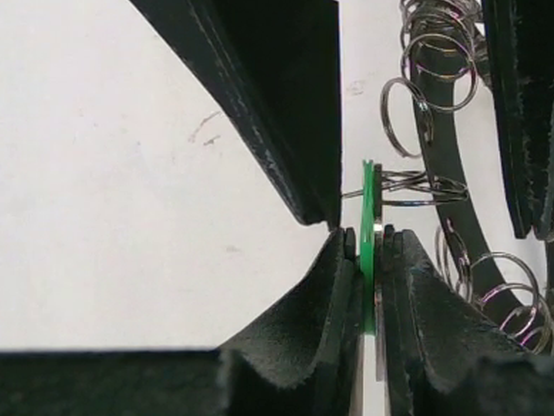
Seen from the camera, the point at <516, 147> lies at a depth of 11 cm.
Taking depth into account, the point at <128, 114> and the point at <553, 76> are 43 cm apart.
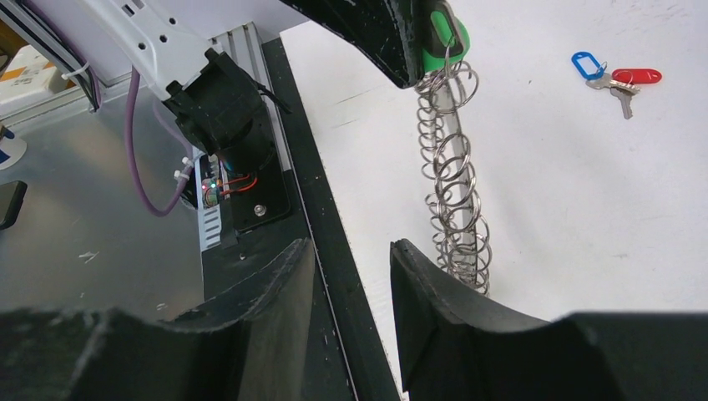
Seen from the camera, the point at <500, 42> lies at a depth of 48 cm.
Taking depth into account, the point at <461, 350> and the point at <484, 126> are 40 cm apart.
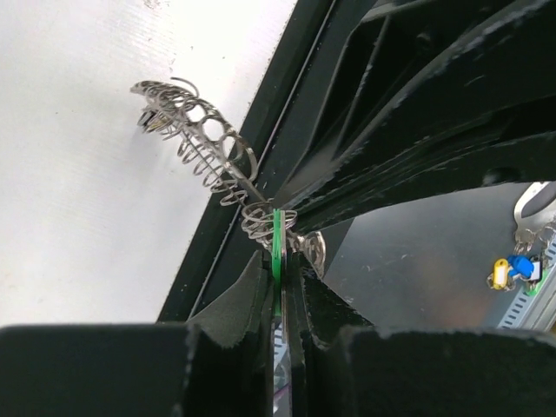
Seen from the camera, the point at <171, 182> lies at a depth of 37 cm.
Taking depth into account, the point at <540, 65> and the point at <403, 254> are 43 cm apart.
